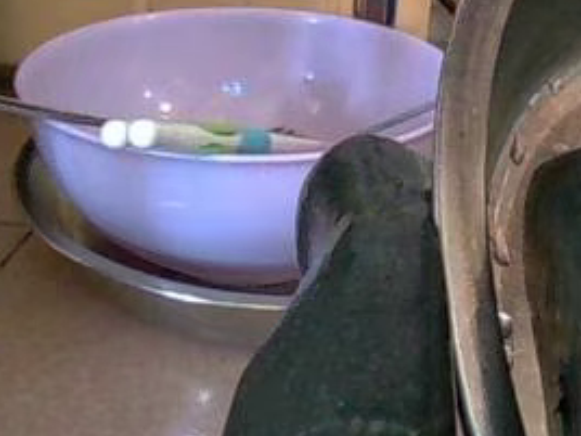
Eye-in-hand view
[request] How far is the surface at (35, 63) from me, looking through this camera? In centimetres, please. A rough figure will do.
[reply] 29 centimetres.
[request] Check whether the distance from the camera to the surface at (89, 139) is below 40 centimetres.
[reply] Yes.
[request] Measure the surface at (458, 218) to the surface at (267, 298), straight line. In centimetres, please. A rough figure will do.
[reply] 17 centimetres.
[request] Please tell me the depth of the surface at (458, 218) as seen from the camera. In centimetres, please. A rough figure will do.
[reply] 8 centimetres.
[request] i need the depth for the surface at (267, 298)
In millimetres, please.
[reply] 244 millimetres.
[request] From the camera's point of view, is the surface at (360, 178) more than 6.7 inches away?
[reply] No.
